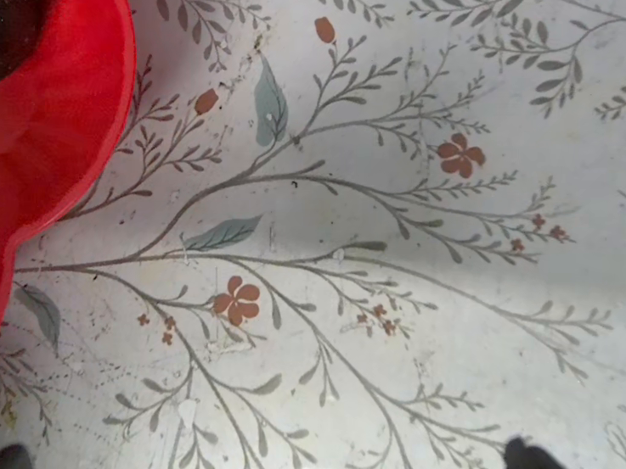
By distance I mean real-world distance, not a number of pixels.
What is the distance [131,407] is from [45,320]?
0.143 ft

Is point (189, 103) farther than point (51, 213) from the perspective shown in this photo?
Yes

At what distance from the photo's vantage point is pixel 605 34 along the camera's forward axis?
7.68 inches

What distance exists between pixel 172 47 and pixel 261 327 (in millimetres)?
102

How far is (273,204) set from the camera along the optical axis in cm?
20.3

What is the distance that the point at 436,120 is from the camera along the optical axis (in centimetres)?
19.9

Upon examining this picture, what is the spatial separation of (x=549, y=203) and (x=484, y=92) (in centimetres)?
4.1

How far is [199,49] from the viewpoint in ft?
0.675

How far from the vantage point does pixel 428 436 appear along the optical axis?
19.8 centimetres

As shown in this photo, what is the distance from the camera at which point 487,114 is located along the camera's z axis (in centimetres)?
19.8

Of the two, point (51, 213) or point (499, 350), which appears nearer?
point (51, 213)

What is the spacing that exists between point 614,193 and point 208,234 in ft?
0.450

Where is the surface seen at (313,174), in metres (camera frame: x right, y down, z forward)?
(0.000, -0.021, 0.202)

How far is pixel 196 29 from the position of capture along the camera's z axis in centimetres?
20.6

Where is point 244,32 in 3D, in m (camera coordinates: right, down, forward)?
(-0.026, -0.071, 0.205)

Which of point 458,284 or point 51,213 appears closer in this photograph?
point 51,213

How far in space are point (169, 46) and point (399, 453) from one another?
0.511 feet

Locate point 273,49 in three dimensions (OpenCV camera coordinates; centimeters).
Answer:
(-1.5, -6.4, 20.4)

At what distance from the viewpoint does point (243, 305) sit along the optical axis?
20.3 cm

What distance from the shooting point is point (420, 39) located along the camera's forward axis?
0.656ft

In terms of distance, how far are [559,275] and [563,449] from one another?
0.050 metres
